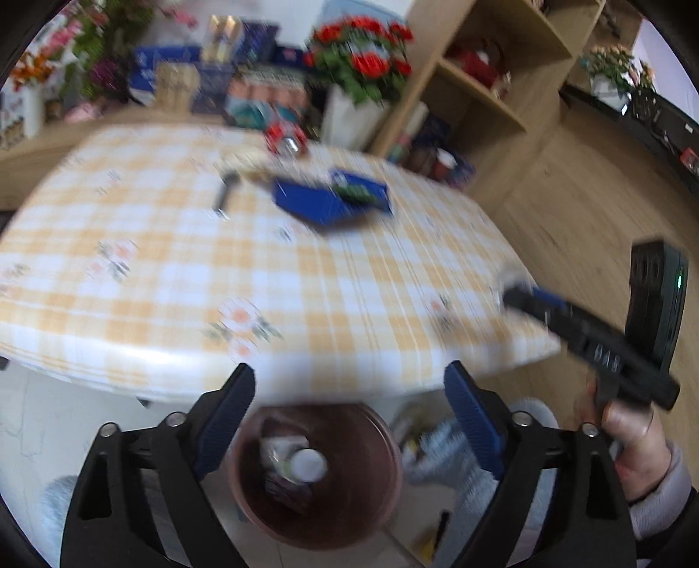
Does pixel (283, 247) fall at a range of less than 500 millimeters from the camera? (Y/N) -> Y
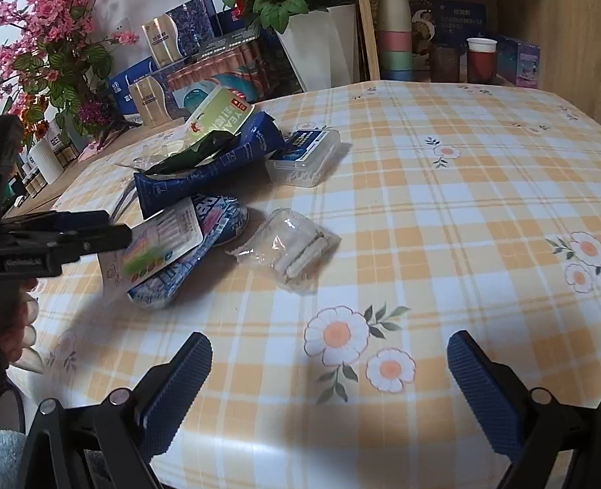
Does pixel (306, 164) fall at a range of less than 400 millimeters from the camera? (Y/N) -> Y
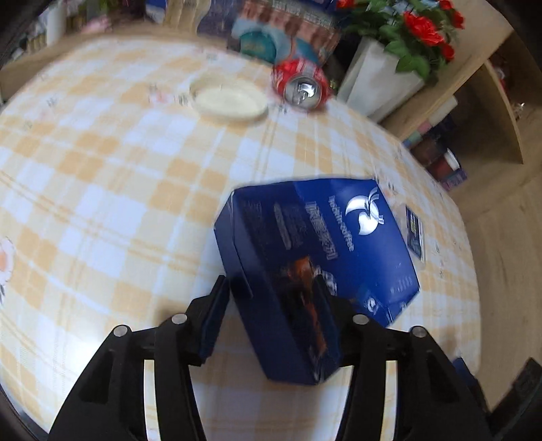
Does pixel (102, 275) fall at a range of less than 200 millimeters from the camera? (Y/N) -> Y
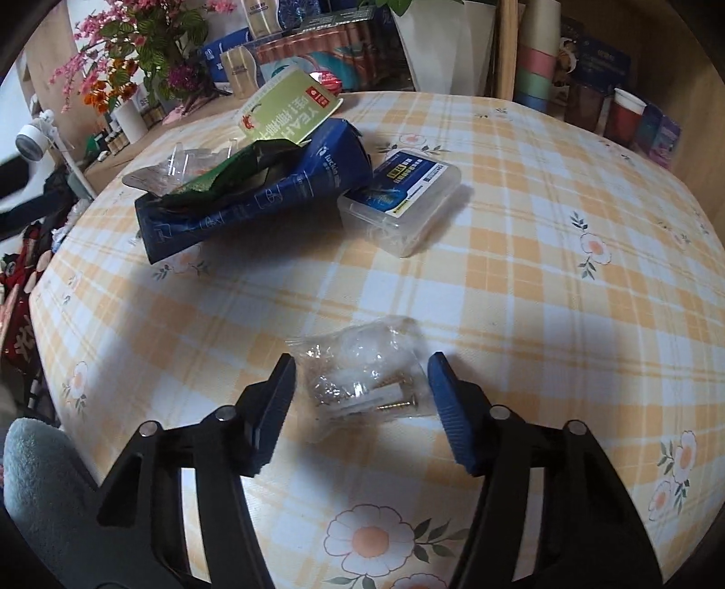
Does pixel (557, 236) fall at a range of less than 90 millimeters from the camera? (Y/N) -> N
